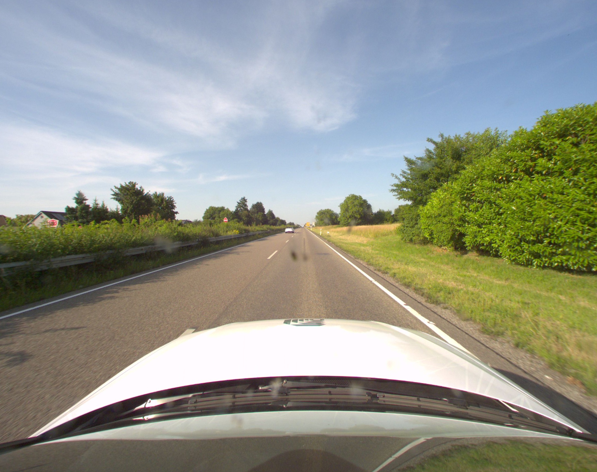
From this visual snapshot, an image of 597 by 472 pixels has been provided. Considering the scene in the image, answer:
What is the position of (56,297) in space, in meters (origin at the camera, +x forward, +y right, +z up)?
(5.78, -5.52, -1.36)

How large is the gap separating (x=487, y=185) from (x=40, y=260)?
1316 centimetres

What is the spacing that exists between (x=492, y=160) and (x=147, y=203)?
144ft

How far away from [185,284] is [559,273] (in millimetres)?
10251

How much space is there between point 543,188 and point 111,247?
1337 centimetres

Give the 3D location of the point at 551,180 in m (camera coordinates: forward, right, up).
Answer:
(6.75, 6.99, 1.52)

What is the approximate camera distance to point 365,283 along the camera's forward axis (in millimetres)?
6587

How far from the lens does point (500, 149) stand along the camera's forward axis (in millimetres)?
8942

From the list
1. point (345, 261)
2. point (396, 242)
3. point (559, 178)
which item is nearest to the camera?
point (559, 178)

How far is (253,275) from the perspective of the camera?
791 centimetres

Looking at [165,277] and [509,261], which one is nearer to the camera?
[165,277]

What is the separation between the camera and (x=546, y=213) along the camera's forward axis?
21.2 ft

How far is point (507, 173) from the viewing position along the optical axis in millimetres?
7721

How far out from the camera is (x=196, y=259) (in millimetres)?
12392

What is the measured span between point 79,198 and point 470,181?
3967 centimetres

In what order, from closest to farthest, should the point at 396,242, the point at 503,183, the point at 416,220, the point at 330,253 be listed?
1. the point at 503,183
2. the point at 330,253
3. the point at 416,220
4. the point at 396,242

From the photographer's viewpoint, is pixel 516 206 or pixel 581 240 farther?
pixel 516 206

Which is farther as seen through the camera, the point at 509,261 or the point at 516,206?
the point at 509,261

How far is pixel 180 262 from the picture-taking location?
11.2 m

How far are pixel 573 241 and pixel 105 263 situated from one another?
13045 mm

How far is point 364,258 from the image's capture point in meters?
11.9

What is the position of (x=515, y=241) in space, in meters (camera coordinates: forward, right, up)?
(7.65, 6.72, -0.16)

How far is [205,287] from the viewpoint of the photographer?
646 centimetres
